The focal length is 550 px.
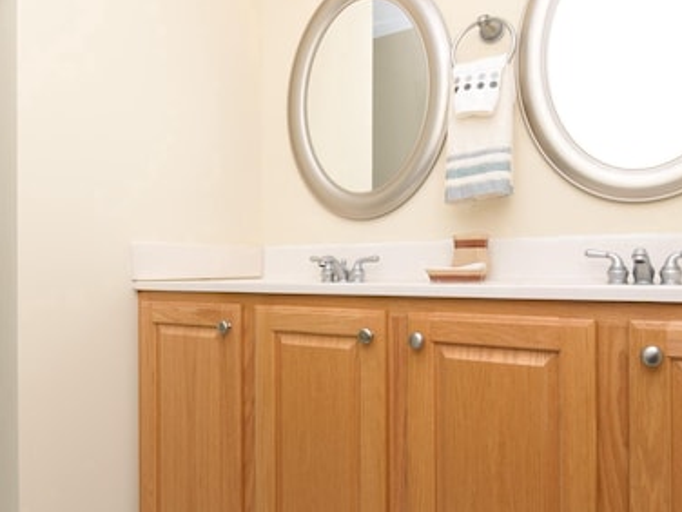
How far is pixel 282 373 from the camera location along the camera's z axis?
123 cm

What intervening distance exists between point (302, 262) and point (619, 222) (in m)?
0.95

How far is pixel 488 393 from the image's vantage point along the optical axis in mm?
993

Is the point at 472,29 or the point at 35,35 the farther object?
the point at 472,29

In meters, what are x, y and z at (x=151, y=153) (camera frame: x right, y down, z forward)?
(-0.54, -0.29, 1.57)

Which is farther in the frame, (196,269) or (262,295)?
(196,269)

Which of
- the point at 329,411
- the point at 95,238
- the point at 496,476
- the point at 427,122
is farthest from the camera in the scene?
the point at 427,122

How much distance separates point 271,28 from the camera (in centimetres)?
199

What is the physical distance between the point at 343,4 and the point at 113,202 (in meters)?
0.98

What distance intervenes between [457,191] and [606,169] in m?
0.36

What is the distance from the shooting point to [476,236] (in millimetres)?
1492

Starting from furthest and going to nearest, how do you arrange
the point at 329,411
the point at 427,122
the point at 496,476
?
the point at 427,122, the point at 329,411, the point at 496,476

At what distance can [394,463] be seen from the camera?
1.08m

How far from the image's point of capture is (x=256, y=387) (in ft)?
4.14

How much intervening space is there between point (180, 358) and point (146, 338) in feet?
0.45

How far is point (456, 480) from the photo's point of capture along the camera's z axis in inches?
39.9

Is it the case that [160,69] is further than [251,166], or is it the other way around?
[251,166]

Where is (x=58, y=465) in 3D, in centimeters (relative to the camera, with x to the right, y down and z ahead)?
(-68, 51, 127)

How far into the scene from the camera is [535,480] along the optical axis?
946 millimetres

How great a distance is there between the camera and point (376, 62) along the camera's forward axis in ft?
5.86

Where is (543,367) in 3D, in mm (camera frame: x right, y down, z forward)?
(345, 194, 956)

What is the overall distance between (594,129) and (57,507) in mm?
1608

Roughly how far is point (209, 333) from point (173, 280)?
320mm
